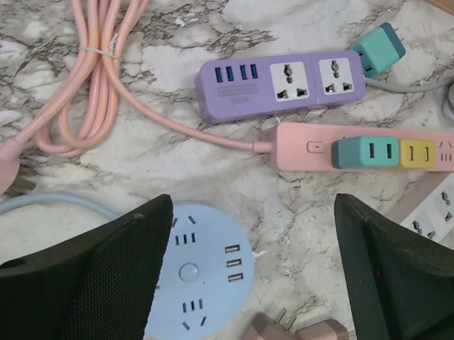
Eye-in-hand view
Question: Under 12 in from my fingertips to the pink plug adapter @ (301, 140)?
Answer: Yes.

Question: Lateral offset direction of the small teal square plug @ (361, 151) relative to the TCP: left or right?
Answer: Right.

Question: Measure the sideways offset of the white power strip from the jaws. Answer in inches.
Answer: Right 7.1 in.

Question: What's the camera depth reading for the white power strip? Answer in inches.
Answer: 13.8 in.

